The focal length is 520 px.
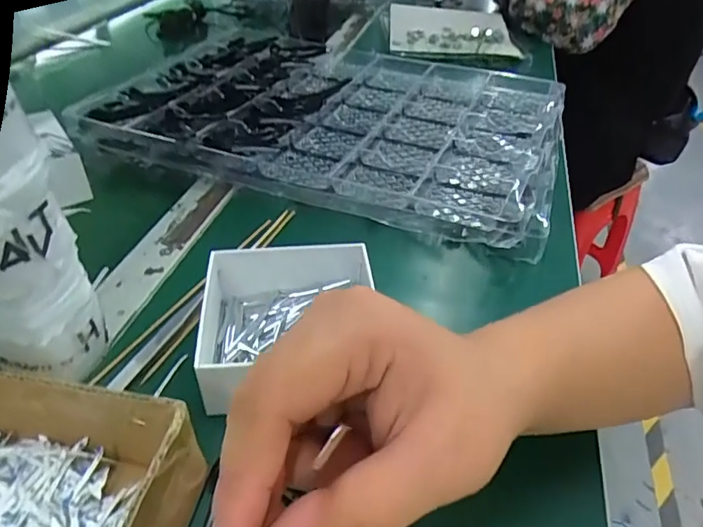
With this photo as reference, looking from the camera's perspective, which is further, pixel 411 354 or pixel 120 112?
pixel 120 112

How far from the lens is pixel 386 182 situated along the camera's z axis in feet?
1.473

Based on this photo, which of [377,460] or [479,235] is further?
[479,235]

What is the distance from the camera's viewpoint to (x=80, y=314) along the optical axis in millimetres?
297

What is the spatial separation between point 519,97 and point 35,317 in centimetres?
52.5

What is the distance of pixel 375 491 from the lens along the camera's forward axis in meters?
0.141

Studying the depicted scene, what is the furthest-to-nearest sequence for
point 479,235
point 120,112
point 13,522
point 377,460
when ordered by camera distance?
point 120,112, point 479,235, point 13,522, point 377,460

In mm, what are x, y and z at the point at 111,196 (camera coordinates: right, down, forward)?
(-237, -67, 514)

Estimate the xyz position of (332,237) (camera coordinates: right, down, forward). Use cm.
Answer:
(-1.6, -2.2, 45.0)

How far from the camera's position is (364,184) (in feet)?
1.473

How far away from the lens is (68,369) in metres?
0.296

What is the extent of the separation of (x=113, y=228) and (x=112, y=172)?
2.27 inches

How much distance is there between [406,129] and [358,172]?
10.1 cm

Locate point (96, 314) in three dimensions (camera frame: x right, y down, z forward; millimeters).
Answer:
(-153, 31, 314)

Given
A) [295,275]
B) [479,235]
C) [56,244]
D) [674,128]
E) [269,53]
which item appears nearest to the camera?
[56,244]

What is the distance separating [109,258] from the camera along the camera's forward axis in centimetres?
53.7

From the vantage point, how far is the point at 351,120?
540mm

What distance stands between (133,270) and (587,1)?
75.9cm

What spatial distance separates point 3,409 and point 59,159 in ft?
0.821

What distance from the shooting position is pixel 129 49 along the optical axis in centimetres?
87.1

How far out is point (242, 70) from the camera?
23.63 inches

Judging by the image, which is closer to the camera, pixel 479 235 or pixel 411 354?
pixel 411 354

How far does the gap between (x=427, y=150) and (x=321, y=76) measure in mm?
216
